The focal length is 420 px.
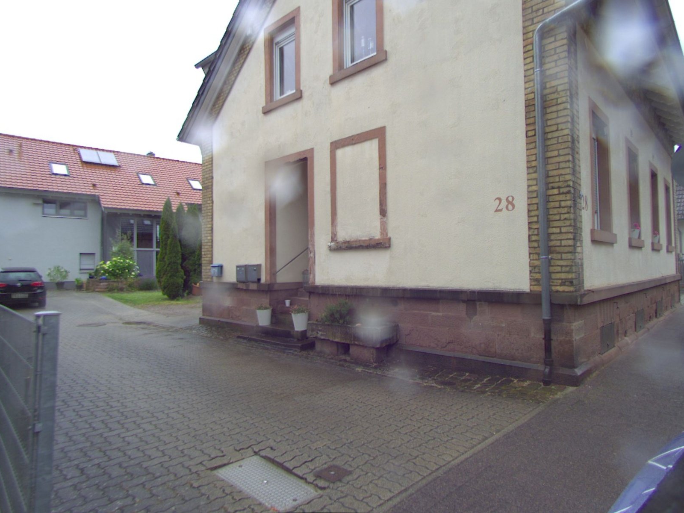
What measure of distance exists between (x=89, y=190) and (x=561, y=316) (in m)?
28.0

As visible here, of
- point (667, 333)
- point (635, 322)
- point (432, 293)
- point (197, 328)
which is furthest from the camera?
point (197, 328)

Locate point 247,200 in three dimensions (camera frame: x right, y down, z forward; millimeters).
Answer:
(-2328, -1320, 10264)

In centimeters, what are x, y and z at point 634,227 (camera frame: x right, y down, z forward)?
(579, -56, 873)

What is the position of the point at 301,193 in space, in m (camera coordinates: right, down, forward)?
(-1.01, -1.50, 10.41)

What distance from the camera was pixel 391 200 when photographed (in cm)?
737

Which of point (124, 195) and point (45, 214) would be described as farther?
point (124, 195)

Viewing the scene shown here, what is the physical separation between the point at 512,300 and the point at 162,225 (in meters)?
16.3

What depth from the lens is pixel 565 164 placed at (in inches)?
216

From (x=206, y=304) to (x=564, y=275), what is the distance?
8911mm

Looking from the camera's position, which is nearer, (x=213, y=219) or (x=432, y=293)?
(x=432, y=293)

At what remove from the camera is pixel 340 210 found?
821 cm

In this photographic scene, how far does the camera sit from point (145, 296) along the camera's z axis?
19332 mm

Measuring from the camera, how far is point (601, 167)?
729cm

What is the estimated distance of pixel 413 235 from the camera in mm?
7045

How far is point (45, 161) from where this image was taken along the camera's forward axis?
2661cm

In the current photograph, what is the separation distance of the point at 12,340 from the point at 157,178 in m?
25.3

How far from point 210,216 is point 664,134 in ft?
41.3

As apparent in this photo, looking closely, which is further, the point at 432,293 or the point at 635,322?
the point at 635,322

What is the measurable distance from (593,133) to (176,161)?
33813 millimetres

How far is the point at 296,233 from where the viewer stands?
10.3 m

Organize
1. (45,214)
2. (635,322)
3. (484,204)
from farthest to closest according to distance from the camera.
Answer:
1. (45,214)
2. (635,322)
3. (484,204)

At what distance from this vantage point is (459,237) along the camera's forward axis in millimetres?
6516
